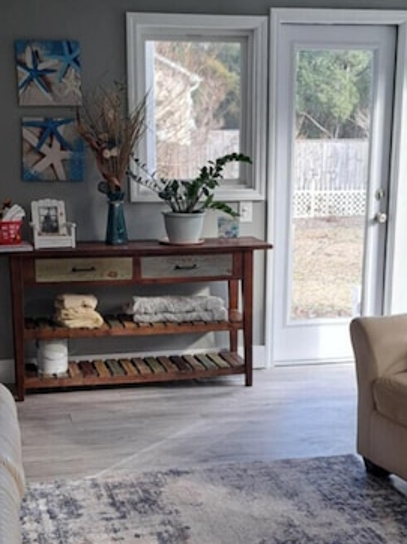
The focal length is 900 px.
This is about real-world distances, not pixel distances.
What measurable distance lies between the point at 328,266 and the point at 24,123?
2.06 metres

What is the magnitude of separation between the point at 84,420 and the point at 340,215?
2165mm

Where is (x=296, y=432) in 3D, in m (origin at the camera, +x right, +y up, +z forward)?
(0.45, -0.78, 4.33)

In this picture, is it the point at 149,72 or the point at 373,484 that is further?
the point at 149,72

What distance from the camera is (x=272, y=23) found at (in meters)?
5.34

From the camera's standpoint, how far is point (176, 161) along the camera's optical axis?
5375mm

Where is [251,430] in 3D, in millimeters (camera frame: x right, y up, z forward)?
(236, -781, 4359)

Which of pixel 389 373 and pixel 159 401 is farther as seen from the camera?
pixel 159 401

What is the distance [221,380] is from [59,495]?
1.91m

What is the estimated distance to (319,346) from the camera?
18.7 ft

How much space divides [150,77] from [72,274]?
1.24 meters

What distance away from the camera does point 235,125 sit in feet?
17.9

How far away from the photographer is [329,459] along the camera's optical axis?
3.94m

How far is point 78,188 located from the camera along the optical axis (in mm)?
5167

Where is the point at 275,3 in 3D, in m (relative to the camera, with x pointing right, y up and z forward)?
(0.42, 1.55, 5.34)

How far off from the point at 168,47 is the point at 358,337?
237cm

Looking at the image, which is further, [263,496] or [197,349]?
[197,349]

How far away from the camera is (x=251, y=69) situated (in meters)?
5.38

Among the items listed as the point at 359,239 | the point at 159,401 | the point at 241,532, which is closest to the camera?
the point at 241,532

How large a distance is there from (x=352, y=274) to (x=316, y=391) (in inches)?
39.5

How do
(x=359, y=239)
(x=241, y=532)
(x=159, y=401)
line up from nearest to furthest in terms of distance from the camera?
(x=241, y=532), (x=159, y=401), (x=359, y=239)

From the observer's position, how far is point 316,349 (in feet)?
18.7

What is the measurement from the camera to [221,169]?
17.0 ft
